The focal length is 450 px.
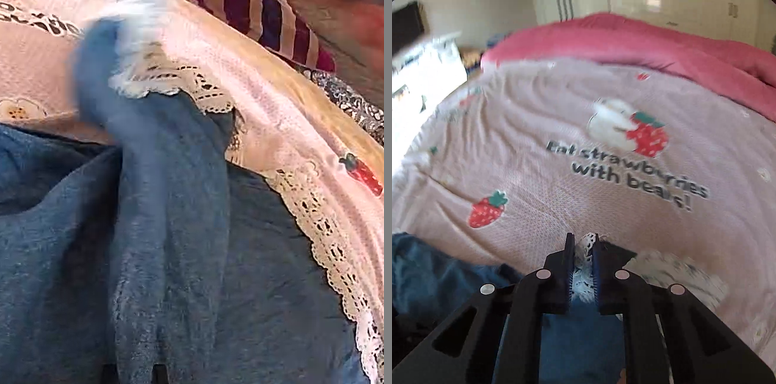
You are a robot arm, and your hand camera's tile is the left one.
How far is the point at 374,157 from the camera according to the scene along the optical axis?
75.0 cm

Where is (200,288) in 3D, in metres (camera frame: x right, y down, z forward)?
(0.003, 0.033, 0.154)

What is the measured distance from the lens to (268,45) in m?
1.085

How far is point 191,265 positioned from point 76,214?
4.3 centimetres

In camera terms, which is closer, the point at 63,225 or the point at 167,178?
the point at 63,225

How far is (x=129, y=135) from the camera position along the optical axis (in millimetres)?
182

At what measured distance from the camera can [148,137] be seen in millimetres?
186

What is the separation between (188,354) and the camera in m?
0.139

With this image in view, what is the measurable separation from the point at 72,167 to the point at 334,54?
50.61 inches

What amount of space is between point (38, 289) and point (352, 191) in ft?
1.305

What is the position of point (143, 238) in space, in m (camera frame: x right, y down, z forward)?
(-0.016, 0.015, 0.146)

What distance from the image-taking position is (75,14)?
1.359 ft

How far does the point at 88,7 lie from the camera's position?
0.442 m

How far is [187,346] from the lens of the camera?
0.457 feet

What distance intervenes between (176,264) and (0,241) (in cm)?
5.9

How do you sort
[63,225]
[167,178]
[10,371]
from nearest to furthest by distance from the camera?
[10,371] < [63,225] < [167,178]

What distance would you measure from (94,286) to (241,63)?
497 millimetres

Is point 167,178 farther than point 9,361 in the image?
Yes

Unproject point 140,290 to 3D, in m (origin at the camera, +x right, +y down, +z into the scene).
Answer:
(-0.015, 0.029, 0.133)

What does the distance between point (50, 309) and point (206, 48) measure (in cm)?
47.5

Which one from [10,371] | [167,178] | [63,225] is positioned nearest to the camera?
[10,371]

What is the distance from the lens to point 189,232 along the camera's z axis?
165 mm
